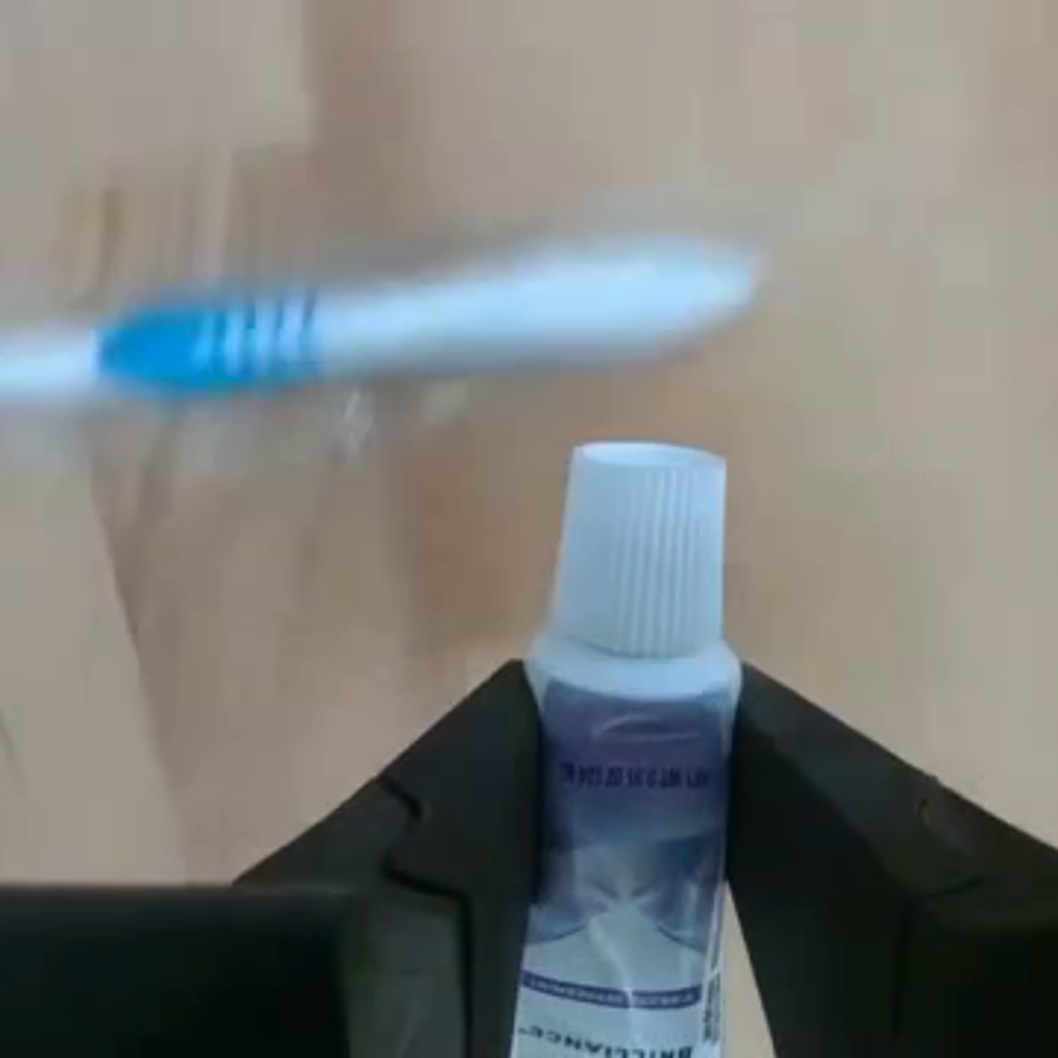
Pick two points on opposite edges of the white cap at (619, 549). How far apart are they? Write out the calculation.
True size ≈ 1.6 cm
Edges: (561, 548), (722, 552)
Apparent size = sqrt((722 - 561)^2 + (552 - 548)^2) = 161 px
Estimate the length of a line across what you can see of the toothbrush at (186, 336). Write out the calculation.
True size ≈ 1.4 cm
Edges: (183, 298), (192, 394)
Apparent size = sqrt((192 - 183)^2 + (394 - 298)^2) = 96 px
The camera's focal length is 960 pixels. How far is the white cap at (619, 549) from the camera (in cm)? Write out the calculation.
Depth = focal length * true size / apparent size = 960 * 1.6 / 161 = 9.5 cm
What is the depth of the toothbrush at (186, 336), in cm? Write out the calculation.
Depth = focal length * true size / apparent size = 960 * 1.4 / 96 = 14.0 cm
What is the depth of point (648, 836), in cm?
8.8
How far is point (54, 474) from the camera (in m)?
0.147
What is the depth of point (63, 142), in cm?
14.0
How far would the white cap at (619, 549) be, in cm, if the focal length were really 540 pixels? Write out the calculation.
Depth = focal length * true size / apparent size = 540 * 1.6 / 161 = 5.4 cm
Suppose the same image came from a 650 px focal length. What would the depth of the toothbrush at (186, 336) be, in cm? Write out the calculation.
Depth = focal length * true size / apparent size = 650 * 1.4 / 96 = 9.5 cm
